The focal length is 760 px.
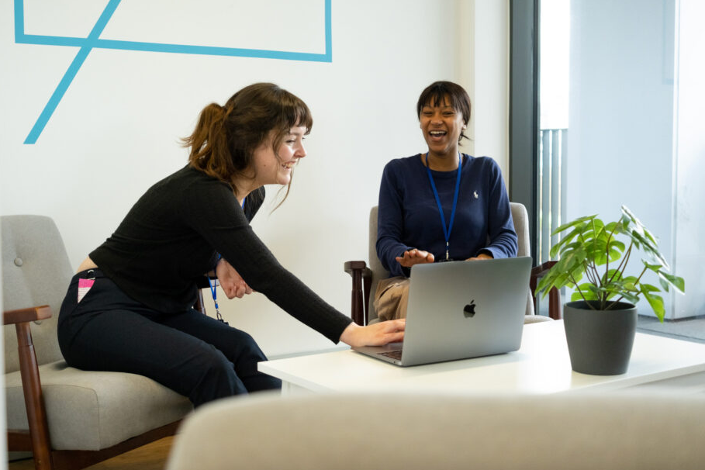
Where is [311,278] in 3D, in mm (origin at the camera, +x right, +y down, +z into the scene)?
(-202, 215, 3751)

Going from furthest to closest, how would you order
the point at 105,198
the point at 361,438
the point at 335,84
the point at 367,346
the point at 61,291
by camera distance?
1. the point at 335,84
2. the point at 105,198
3. the point at 61,291
4. the point at 367,346
5. the point at 361,438

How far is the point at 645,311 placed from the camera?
3.47 m

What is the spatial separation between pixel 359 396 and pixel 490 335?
136 cm

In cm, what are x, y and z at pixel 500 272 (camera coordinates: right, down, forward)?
(33, 8, 168)

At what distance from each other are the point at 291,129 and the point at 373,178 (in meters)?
1.65

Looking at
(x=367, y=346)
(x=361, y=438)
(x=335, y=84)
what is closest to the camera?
(x=361, y=438)

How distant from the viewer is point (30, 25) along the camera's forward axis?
2956 mm

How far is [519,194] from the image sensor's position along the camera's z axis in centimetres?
419

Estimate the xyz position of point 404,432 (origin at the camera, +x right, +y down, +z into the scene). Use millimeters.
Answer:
(29, 112, 434)

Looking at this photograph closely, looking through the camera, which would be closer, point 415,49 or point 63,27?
point 63,27

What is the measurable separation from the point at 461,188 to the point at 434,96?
38 cm

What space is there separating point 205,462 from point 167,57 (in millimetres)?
3068

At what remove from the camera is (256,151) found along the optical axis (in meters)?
2.24

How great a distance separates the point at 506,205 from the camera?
10.0 feet

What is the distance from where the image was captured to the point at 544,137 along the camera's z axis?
4.07 meters

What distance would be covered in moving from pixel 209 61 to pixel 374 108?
0.91m

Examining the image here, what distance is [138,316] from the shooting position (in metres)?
2.19

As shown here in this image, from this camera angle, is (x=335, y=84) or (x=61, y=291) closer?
(x=61, y=291)

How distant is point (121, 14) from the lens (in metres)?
3.15

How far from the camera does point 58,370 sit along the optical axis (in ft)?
7.39

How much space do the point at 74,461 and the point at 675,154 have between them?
2.61 m

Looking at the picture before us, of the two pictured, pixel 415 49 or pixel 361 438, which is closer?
pixel 361 438
